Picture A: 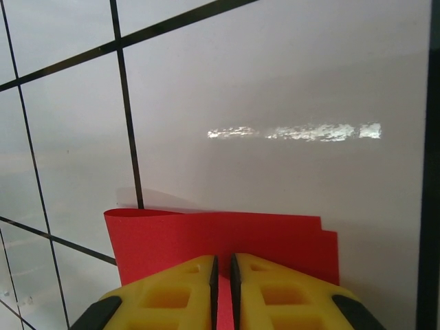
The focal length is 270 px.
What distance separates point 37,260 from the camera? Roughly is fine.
8 in
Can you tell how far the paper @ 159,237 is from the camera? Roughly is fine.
4 in
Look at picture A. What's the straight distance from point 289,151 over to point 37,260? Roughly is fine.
8 in
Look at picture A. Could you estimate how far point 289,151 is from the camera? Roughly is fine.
3 in
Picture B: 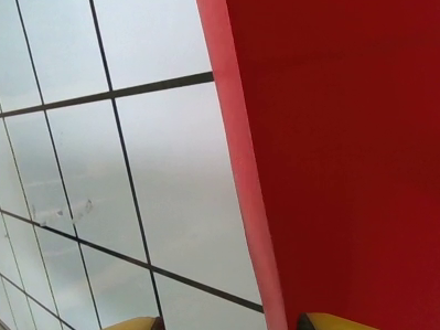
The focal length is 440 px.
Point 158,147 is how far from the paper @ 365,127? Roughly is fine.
4 in
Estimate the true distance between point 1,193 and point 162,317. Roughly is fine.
11 in
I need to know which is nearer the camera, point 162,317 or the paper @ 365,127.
The paper @ 365,127
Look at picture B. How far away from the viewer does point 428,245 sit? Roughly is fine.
5 in
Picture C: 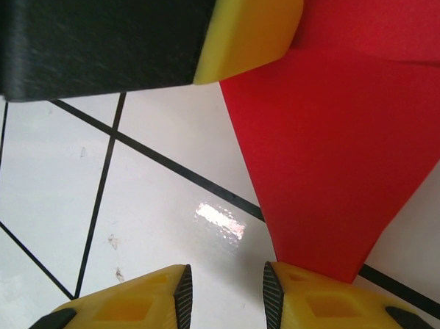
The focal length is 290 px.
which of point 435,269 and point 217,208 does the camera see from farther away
Point 217,208
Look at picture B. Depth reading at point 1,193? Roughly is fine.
18 in
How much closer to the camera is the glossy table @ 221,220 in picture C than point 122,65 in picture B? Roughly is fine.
4 in
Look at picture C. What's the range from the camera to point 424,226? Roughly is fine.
3 in
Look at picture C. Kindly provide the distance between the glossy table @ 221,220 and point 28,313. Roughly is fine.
7 in
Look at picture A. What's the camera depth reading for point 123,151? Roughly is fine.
5 in
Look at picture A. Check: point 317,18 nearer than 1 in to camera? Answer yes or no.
No
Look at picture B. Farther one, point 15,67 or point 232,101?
Point 15,67
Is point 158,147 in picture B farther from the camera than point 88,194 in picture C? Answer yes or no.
Yes
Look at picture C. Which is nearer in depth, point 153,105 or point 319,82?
Point 319,82
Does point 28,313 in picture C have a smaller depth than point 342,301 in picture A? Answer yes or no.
No
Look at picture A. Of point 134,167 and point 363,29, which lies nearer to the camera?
Point 363,29
